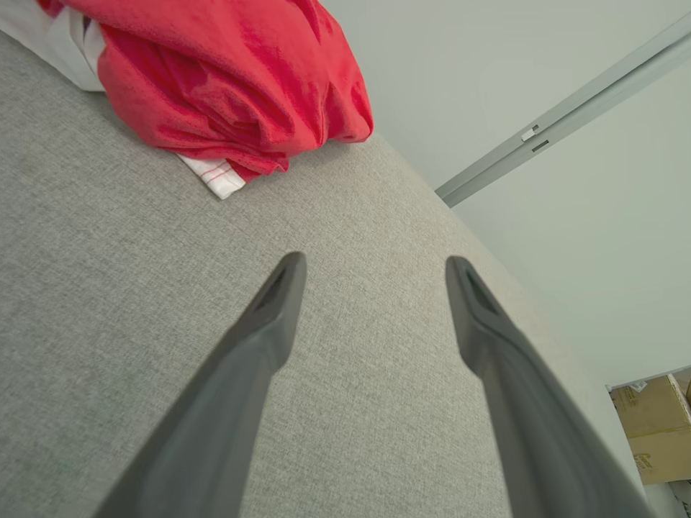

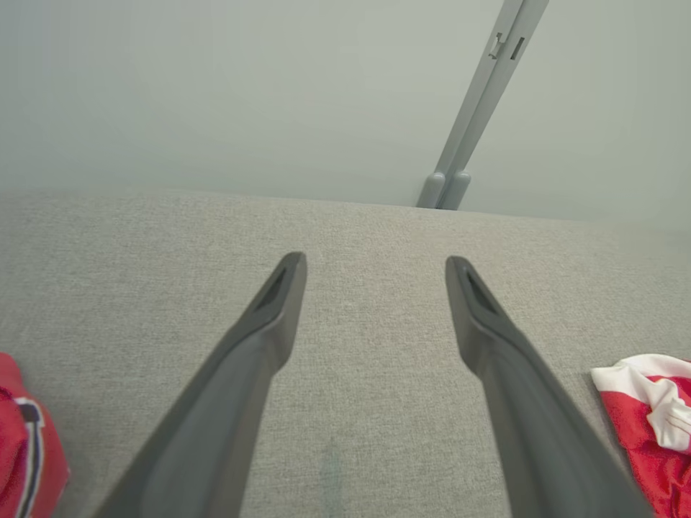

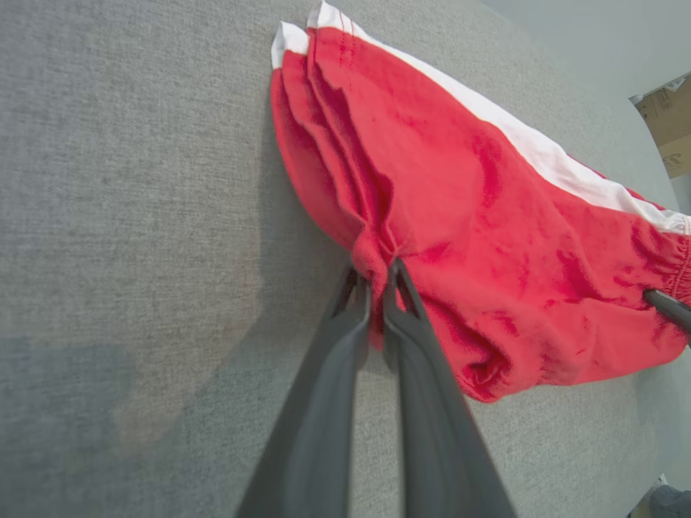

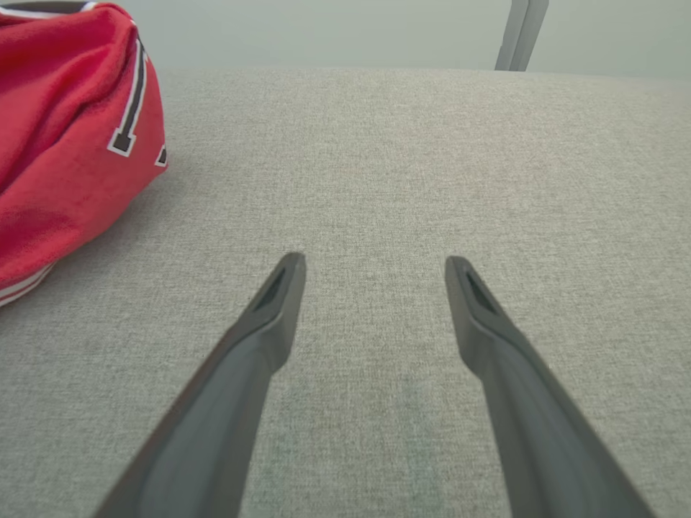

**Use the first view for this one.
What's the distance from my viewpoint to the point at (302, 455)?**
16.9 centimetres.

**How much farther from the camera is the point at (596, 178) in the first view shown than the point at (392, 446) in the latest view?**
52.6 centimetres.

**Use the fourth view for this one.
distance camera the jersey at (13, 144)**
13.5 centimetres.

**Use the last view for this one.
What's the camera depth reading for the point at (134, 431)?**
13.6 centimetres.

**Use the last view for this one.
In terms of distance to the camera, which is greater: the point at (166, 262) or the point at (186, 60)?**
The point at (186, 60).

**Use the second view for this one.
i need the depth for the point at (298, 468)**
17.6 centimetres.

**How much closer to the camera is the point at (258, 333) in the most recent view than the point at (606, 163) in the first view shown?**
55.8 centimetres.

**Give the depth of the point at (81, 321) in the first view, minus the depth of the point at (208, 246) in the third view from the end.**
-13.6 centimetres.

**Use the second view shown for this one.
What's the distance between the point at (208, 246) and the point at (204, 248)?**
0.3 centimetres.

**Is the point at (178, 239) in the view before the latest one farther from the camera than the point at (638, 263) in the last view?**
Nope.

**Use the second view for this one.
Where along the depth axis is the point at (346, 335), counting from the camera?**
22.7 centimetres.

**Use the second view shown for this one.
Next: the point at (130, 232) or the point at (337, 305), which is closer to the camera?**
The point at (337, 305).

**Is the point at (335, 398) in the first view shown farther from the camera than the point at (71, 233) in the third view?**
Yep.

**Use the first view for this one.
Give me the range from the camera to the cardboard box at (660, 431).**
95.4 centimetres.

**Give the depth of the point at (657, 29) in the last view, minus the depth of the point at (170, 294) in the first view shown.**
39.8 centimetres.

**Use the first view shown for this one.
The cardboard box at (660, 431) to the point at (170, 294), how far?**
136.5 centimetres.

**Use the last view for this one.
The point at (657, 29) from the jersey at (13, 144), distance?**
88.0 centimetres.

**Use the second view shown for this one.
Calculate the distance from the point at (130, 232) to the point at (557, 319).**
35.1 centimetres.

